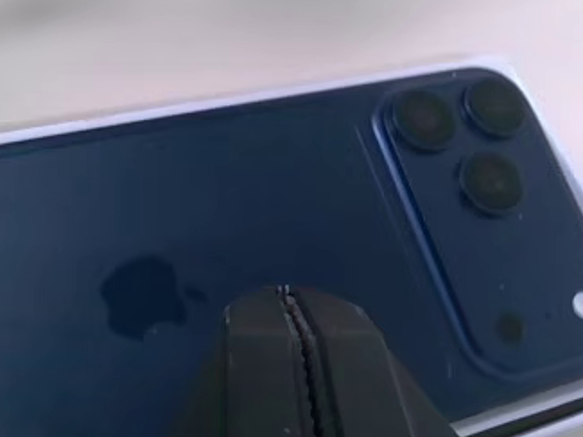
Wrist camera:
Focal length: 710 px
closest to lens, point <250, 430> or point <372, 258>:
Point <250, 430>.
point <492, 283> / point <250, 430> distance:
100 millimetres.
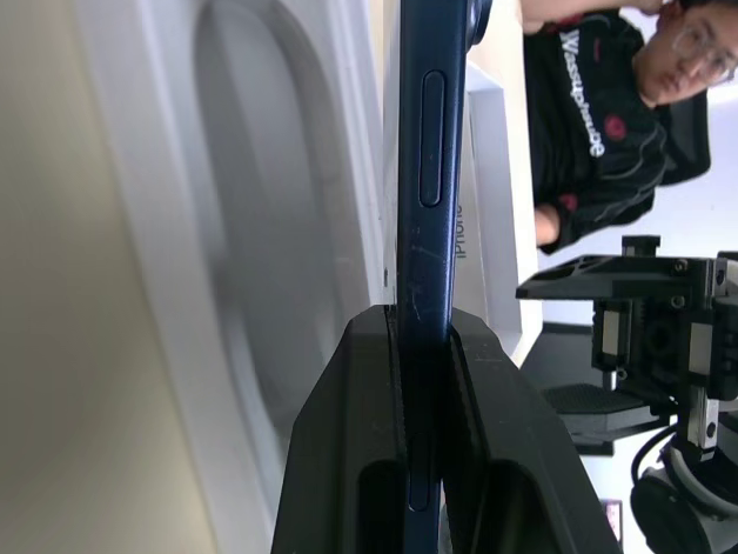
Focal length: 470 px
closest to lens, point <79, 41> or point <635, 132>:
Point <79, 41>.
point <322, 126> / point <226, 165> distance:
50 millimetres.
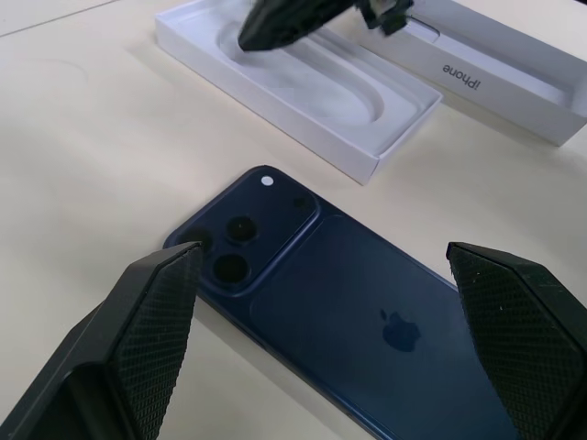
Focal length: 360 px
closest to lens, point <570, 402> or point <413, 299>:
Point <570, 402>.
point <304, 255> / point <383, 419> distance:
75 millimetres.
